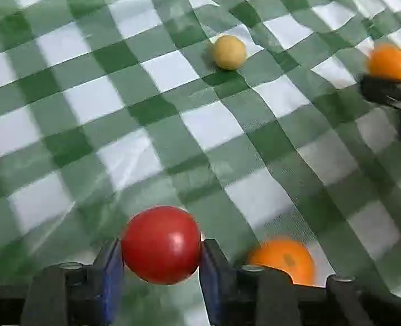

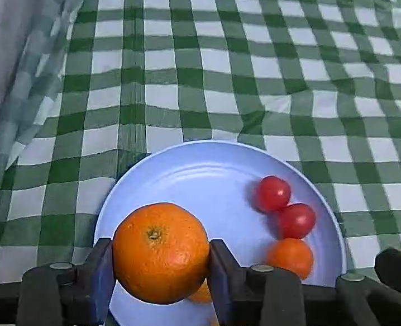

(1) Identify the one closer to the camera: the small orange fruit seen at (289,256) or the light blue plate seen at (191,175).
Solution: small orange fruit
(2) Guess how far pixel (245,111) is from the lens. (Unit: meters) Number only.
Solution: 0.418
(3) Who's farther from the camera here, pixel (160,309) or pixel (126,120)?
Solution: pixel (126,120)
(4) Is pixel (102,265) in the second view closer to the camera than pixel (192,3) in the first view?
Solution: yes
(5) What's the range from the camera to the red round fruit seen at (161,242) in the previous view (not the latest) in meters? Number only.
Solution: 0.134
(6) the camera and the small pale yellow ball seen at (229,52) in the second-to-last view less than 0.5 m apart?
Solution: yes
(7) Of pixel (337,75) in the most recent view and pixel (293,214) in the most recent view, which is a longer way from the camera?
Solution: pixel (337,75) in the most recent view
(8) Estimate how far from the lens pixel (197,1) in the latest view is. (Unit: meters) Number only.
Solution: 0.507
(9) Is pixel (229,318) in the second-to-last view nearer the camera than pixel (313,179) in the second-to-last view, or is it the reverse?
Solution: pixel (229,318) in the second-to-last view
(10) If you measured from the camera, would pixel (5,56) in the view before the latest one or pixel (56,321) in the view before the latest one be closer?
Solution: pixel (56,321) in the view before the latest one
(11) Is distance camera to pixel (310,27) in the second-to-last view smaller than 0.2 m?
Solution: no
